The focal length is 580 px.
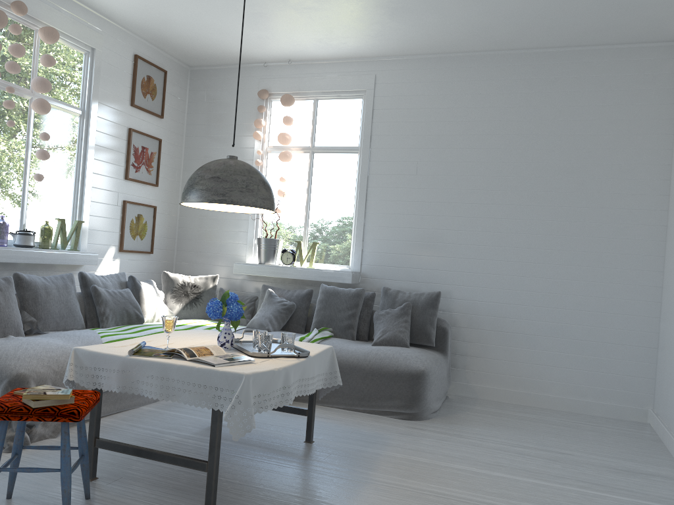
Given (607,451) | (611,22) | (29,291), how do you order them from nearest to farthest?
(607,451)
(29,291)
(611,22)

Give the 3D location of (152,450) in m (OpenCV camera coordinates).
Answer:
(-0.98, 0.99, 3.09)

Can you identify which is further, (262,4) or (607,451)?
(262,4)

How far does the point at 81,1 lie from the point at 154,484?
15.7 ft

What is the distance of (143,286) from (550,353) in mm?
4219

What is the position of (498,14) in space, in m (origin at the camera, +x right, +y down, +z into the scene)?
(1.47, -2.27, 5.32)

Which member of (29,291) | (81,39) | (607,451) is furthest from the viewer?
(81,39)

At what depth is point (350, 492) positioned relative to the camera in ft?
10.9

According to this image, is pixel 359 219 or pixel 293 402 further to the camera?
pixel 359 219

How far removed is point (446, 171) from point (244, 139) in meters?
2.55

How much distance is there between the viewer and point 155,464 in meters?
3.53

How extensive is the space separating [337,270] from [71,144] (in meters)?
3.03

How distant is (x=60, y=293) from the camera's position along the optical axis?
16.8 ft

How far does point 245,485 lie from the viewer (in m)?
3.31

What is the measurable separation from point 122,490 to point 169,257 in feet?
15.1

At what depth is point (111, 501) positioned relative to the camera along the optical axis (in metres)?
2.97

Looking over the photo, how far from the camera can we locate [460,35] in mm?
5850

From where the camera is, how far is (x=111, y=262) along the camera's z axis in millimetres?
6442

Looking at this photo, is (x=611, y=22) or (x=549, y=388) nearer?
(x=611, y=22)

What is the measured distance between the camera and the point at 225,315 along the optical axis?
357cm

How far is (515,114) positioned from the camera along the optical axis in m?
6.13

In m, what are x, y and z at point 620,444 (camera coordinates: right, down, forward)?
(2.31, 1.48, 4.75)

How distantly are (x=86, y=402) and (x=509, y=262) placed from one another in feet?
14.9
